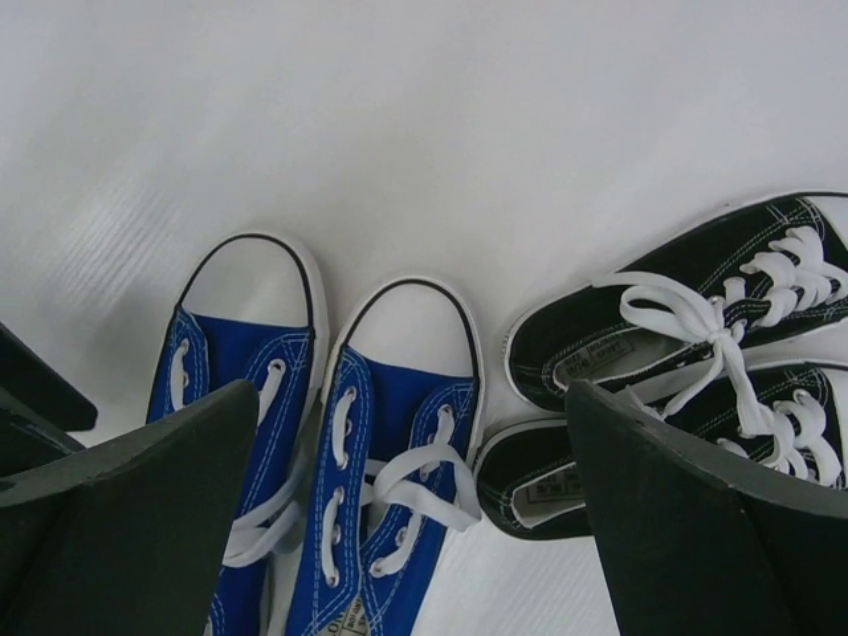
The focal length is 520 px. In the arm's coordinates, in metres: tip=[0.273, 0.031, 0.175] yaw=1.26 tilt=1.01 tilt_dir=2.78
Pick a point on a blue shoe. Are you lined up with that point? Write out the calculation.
Blue shoe: pixel (404, 376)
Spot straight below the gripper: (395, 393)
Gap right in the image: about 0.005 m
Gap up in the image: about 0.009 m
Image right, in the arm's axes = (cos(yaw), sin(yaw)) = (cos(1.26), sin(1.26)) = (0.306, 0.952)
Image up, in the arm's axes = (-sin(yaw), cos(yaw)) = (-0.952, 0.306)
Move = gap right * image right + gap up * image up = 0.005 * (0.306, 0.952) + 0.009 * (-0.952, 0.306) = (-0.007, 0.008) m
New position = tip + move = (0.273, 0.031) + (-0.007, 0.008) = (0.266, 0.039) m
Distance to move = sqrt((-0.007)^2 + 0.008^2) = 0.011 m
Lined up (within 0.02 m)? 0.011 < 0.02, so yes
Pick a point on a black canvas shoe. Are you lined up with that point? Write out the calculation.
Black canvas shoe: pixel (755, 277)
Spot straight below the gripper: (395, 393)
Gap right in the image: about 0.182 m
Gap up in the image: about 0.060 m
Image right, in the arm's axes = (cos(yaw), sin(yaw)) = (cos(1.26), sin(1.26)) = (0.306, 0.952)
Image up, in the arm's axes = (-sin(yaw), cos(yaw)) = (-0.952, 0.306)
Move = gap right * image right + gap up * image up = 0.182 * (0.306, 0.952) + 0.060 * (-0.952, 0.306) = (-0.001, 0.192) m
New position = tip + move = (0.273, 0.031) + (-0.001, 0.192) = (0.272, 0.223) m
Distance to move = sqrt((-0.001)^2 + 0.192^2) = 0.192 m
Lined up (within 0.02 m)? 0.192 >= 0.02, so no
